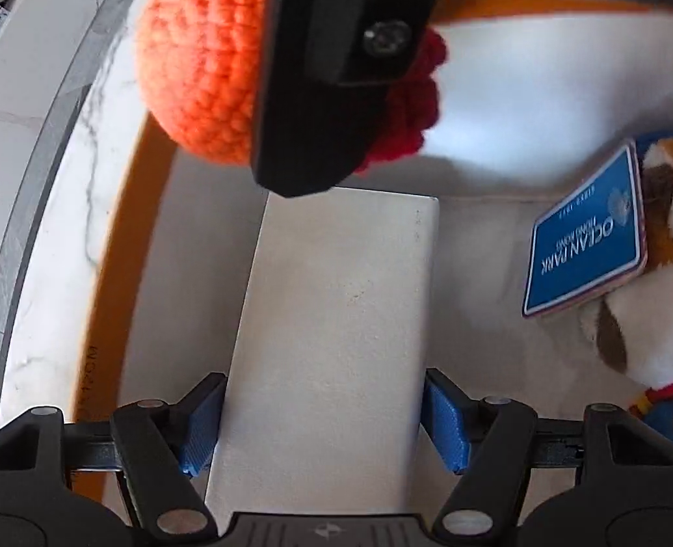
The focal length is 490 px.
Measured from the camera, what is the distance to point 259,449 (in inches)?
4.73

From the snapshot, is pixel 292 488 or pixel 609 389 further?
pixel 609 389

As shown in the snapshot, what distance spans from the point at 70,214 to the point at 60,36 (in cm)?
144.7

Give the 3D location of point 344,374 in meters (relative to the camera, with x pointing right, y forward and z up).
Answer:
(0.002, 0.123, -0.026)

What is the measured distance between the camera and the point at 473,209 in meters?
0.185

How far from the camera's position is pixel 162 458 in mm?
78

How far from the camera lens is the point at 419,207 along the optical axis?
138mm

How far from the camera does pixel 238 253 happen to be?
0.523 ft

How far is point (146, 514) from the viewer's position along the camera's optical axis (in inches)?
2.37

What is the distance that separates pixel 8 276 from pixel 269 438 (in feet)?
4.639

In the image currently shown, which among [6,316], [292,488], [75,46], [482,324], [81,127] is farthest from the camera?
[75,46]

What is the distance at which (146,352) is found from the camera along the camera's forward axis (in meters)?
0.126

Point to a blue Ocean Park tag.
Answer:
[585, 239]

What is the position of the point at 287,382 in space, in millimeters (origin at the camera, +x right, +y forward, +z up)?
(-13, 125, -29)

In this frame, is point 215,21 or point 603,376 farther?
point 603,376

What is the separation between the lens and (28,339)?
1.045 feet

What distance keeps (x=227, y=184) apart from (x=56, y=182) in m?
0.293

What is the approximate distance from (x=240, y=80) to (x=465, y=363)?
0.471 ft
